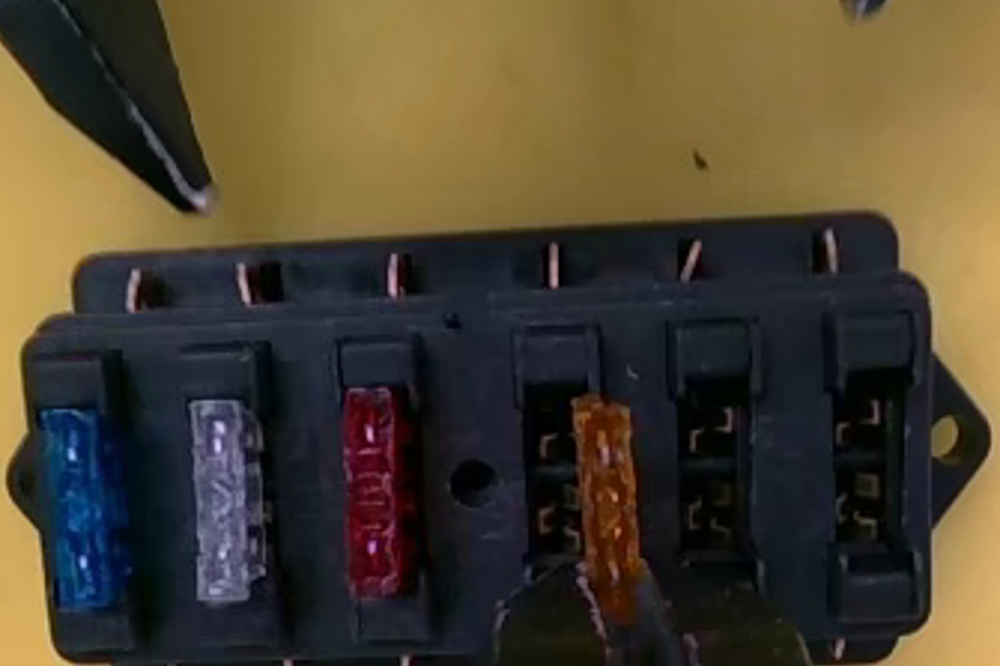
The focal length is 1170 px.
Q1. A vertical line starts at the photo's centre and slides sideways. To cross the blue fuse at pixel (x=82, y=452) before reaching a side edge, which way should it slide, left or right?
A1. left

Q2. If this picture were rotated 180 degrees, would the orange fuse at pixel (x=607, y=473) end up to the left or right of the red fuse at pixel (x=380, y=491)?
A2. left

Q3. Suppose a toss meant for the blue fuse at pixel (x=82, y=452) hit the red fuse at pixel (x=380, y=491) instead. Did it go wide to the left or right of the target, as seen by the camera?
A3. right

